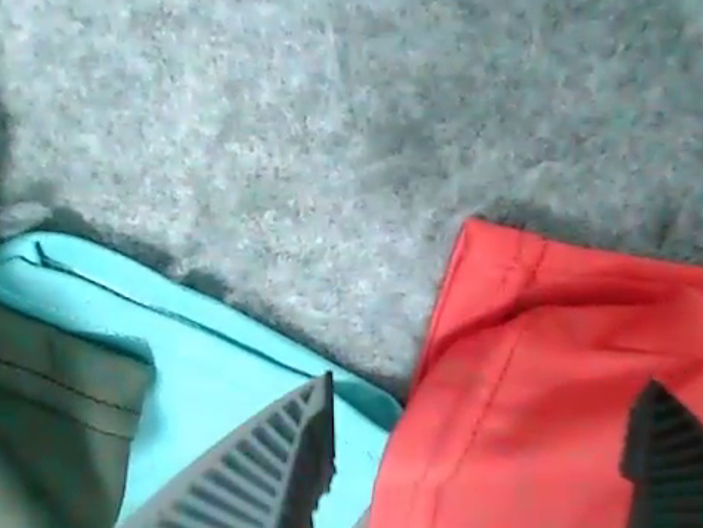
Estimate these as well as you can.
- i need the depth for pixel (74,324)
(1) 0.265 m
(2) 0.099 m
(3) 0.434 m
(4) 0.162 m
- 4
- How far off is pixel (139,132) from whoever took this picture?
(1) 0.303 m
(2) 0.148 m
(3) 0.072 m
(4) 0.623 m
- 2
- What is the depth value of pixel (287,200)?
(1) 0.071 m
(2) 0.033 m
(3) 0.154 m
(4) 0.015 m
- 3
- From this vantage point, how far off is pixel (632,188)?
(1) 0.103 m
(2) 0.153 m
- 2
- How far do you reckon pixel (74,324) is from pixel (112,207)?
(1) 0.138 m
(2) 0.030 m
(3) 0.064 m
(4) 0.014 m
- 2
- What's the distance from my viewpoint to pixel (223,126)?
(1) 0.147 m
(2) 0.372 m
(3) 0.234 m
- 1
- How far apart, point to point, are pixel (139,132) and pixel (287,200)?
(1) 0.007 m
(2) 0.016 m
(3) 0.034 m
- 3
